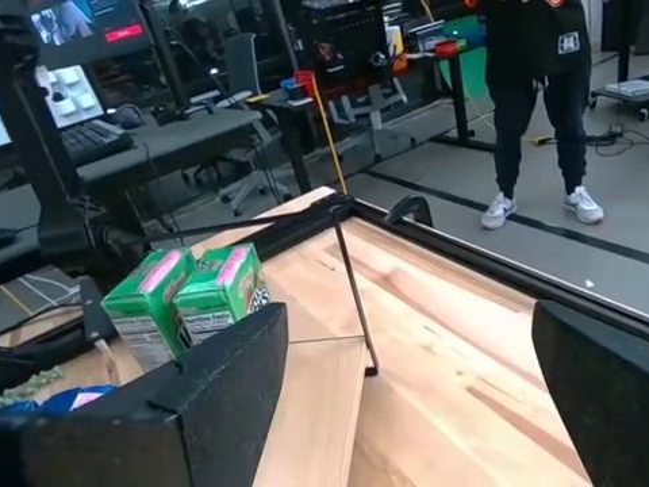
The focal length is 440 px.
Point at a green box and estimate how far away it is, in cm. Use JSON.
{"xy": [222, 295], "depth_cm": 31.1}
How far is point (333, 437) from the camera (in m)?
0.330
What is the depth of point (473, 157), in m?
3.180
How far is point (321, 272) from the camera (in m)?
0.629
